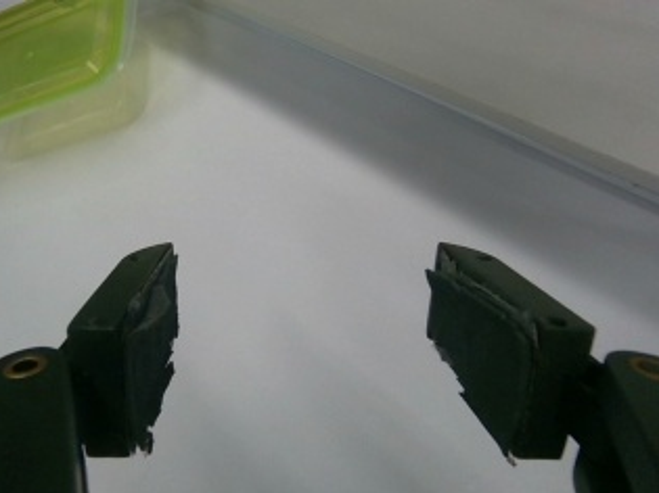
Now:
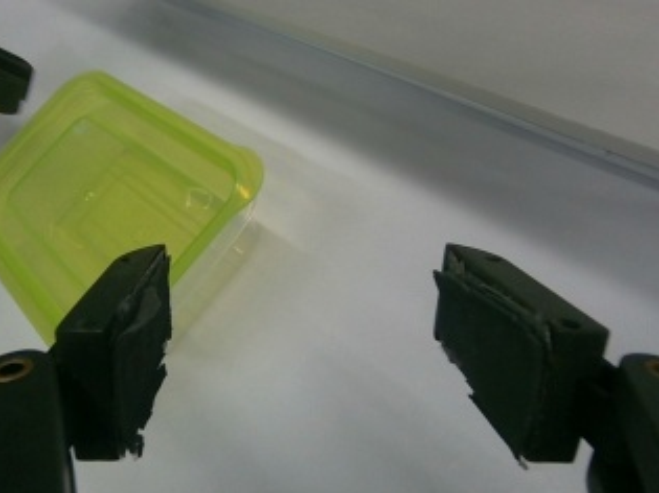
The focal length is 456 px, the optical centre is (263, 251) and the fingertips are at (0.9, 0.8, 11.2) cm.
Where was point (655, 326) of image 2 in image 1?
[653, 340]
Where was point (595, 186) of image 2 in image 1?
[603, 209]
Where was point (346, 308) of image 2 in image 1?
[340, 311]
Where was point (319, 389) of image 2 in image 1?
[310, 390]
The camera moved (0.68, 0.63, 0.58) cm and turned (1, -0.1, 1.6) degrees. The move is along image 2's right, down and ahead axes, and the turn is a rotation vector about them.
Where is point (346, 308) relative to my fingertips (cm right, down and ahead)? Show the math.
Same point in image 1: (340, 311)
Lens distortion: small
Corrected for the turn = (340, 311) rotated by (-1, 0.1, -1.6) degrees = (343, 317)
Parallax in y = 317 - 308 = 9 px, too small to triangulate
Depth ≈ 20.0 cm
Right of the camera = (x - centre x) × depth / focal length = (346 - 263) × 20.0 / 456 = 3.6 cm
Down from the camera = (y - centre y) × depth / focal length = (308 - 251) × 20.0 / 456 = 2.5 cm
Offset = (right, down, depth) - fingertips = (3.6, 2.5, 20.0) - (0.9, 0.8, 11.2) = (2.7, 1.7, 8.8) cm
Between the fingers? no
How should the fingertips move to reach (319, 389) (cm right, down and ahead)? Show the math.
Same point in image 1: (310, 390)
Lens distortion: small
Corrected for the turn = (310, 390) rotated by (-1, 0.1, -1.6) degrees = (315, 397)
Parallax in y = 397 - 389 = 8 px, too small to triangulate
Depth ≈ 19.0 cm
Right of the camera = (x - centre x) × depth / focal length = (319 - 263) × 19.0 / 456 = 2.3 cm
Down from the camera = (y - centre y) × depth / focal length = (389 - 251) × 19.0 / 456 = 5.8 cm
Offset = (right, down, depth) - fingertips = (2.3, 5.8, 19.0) - (0.9, 0.8, 11.2) = (1.4, 5.0, 7.8) cm
Between the fingers? no
